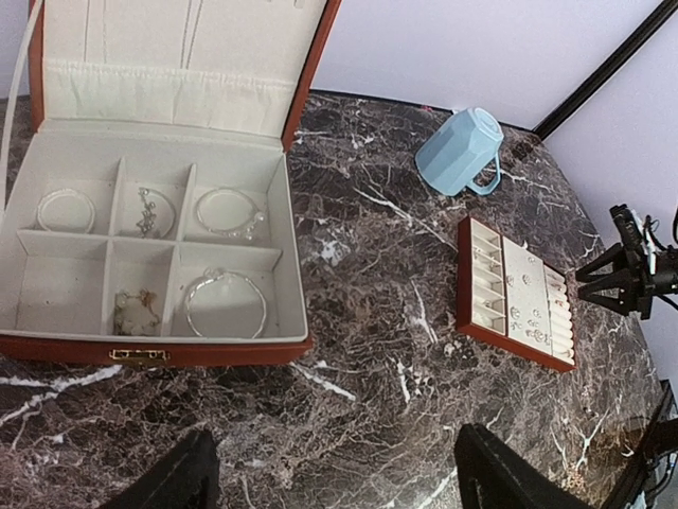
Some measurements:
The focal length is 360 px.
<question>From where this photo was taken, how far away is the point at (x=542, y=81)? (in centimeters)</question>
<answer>64 centimeters</answer>
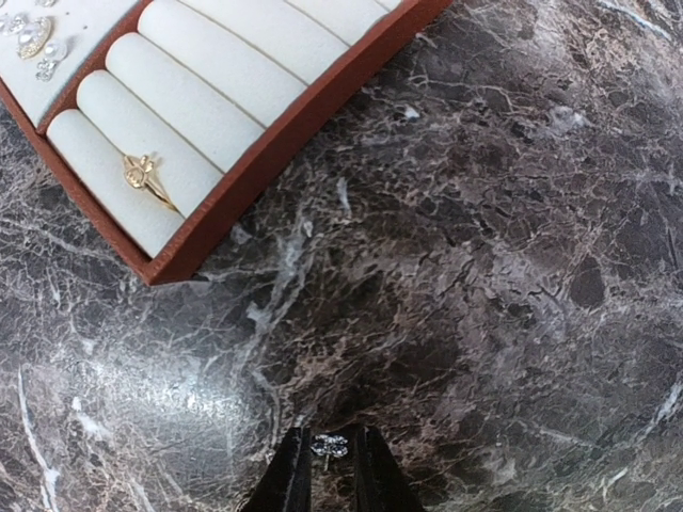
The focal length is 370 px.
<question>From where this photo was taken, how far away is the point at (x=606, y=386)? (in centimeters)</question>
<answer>10 centimeters</answer>
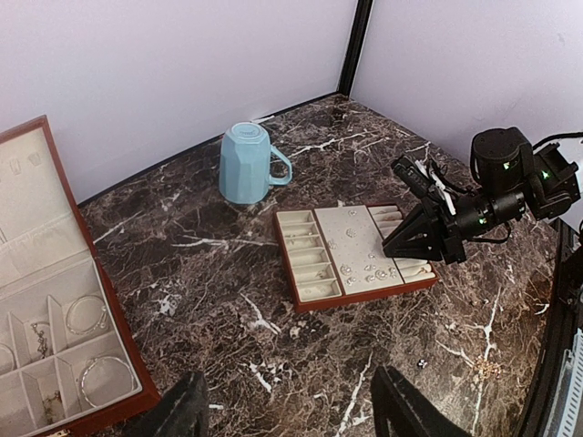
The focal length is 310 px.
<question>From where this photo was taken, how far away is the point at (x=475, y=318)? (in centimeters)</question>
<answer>39 centimeters</answer>
